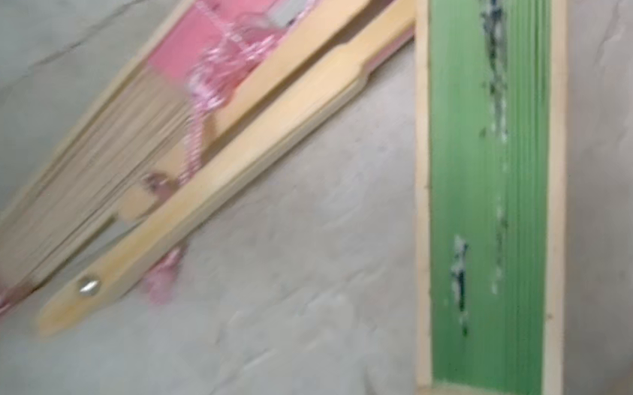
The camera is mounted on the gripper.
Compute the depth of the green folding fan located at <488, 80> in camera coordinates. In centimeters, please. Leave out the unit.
7.4
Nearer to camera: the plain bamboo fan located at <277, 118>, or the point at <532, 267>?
point at <532, 267>
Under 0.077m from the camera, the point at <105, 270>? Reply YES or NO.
NO
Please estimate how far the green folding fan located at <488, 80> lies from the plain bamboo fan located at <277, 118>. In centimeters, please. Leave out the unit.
5.7
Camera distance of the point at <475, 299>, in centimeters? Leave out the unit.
7.7
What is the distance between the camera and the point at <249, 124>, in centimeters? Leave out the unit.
12.4
